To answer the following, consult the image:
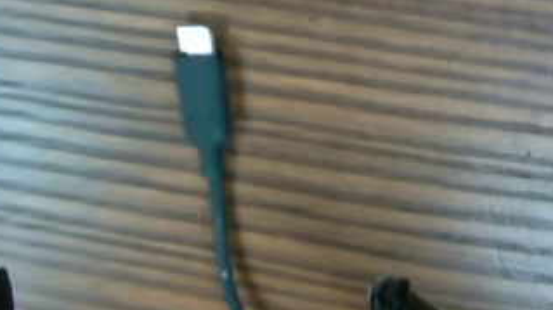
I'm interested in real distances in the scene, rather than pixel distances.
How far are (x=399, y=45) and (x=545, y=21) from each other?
0.030m

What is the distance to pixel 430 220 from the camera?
15.6 cm

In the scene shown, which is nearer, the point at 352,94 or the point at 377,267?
the point at 352,94

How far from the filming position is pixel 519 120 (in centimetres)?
13.9

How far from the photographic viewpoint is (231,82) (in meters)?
0.137

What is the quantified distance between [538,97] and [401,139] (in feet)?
0.102

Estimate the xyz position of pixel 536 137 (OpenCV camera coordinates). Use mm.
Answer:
(60, -5, 141)

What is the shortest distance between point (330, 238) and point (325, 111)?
39mm

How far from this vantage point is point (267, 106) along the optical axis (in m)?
0.140

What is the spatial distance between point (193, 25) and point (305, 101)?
0.108ft

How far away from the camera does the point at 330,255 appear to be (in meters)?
0.164

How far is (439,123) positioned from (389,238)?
3.6 cm

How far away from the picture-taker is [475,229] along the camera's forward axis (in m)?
0.157

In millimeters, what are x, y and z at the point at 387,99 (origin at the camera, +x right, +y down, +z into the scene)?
(26, -13, 138)

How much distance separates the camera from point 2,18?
0.130 m

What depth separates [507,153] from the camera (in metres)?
0.144

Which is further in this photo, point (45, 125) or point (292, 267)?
point (292, 267)

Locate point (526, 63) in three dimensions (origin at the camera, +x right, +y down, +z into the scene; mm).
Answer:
(54, -21, 132)

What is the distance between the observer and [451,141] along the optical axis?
0.143 meters

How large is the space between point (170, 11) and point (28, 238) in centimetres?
8.9
